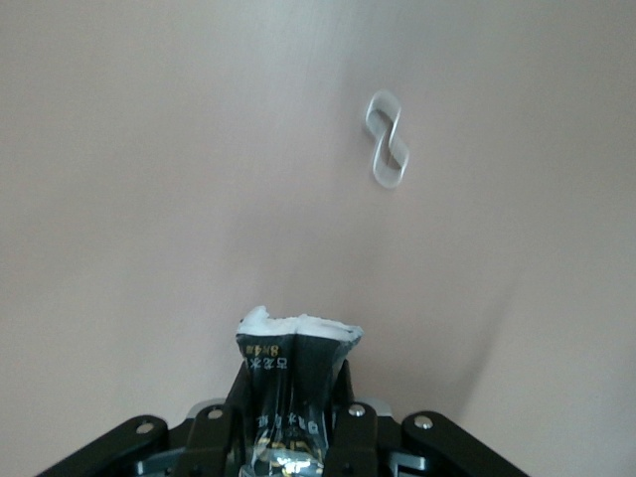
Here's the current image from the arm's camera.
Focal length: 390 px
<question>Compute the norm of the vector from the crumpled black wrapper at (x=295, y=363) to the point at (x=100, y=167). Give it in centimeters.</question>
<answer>28.9</answer>
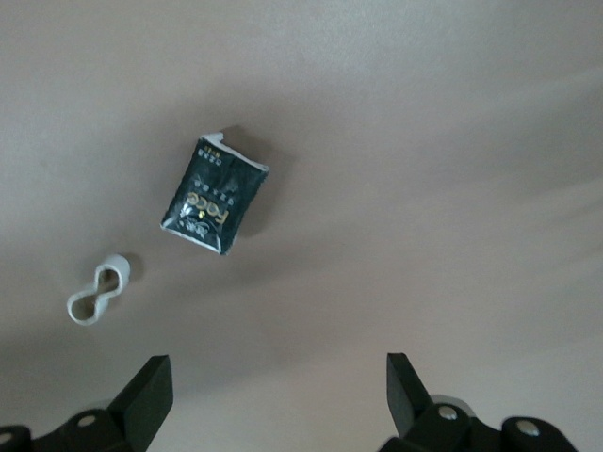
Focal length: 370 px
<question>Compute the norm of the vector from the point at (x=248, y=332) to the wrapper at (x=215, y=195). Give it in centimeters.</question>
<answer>14.2</answer>
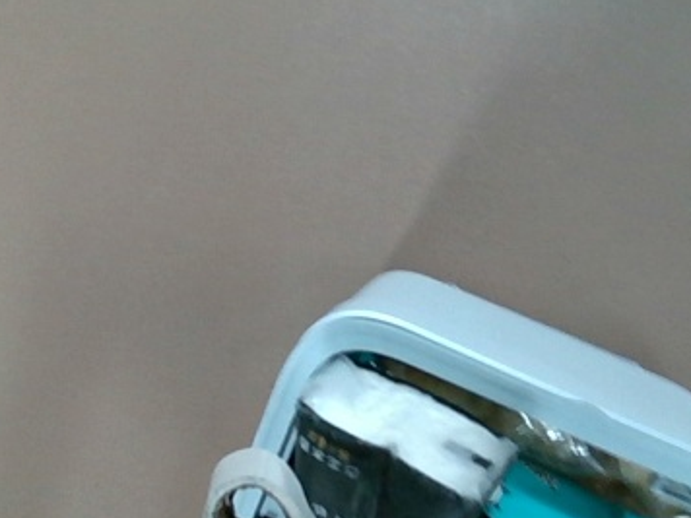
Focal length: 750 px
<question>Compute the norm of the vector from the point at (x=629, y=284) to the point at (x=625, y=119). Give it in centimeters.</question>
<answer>6.2</answer>
